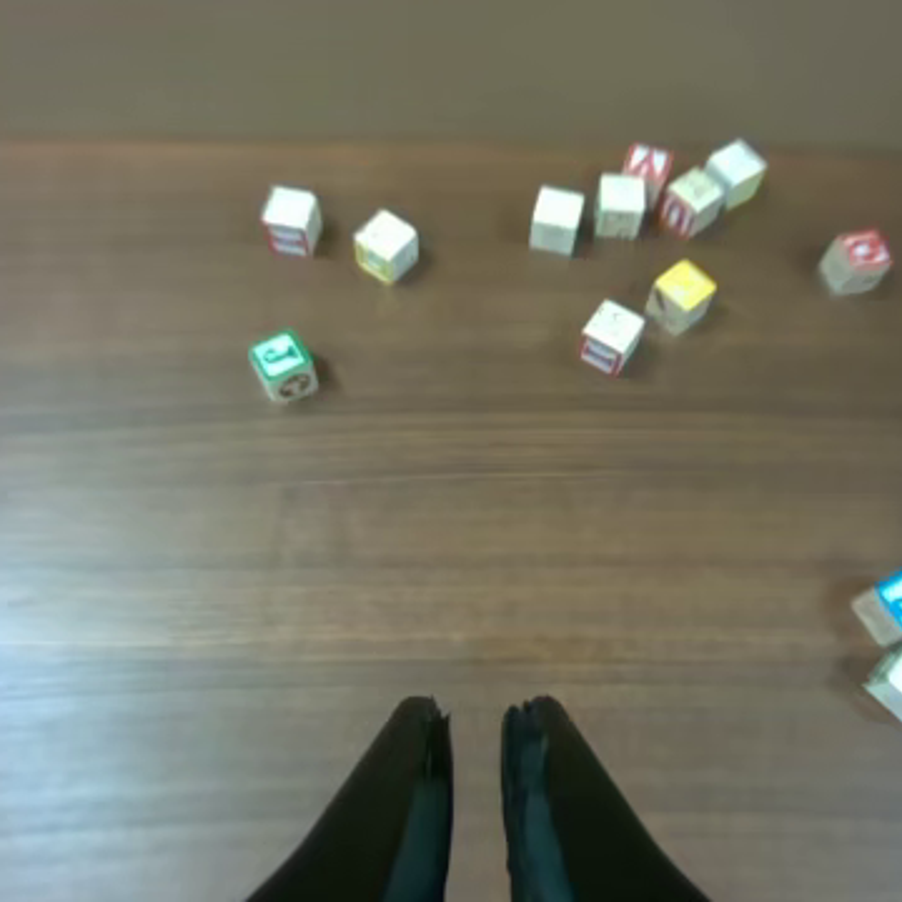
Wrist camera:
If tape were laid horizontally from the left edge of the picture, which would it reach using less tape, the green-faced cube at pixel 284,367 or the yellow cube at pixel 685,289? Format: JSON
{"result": "the green-faced cube"}
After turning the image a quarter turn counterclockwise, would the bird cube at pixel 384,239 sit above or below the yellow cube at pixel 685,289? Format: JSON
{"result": "below"}
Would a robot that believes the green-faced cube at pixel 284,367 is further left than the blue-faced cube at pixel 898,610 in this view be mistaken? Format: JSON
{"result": "no"}
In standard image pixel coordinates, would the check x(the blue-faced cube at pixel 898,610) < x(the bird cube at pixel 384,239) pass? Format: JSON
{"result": "no"}
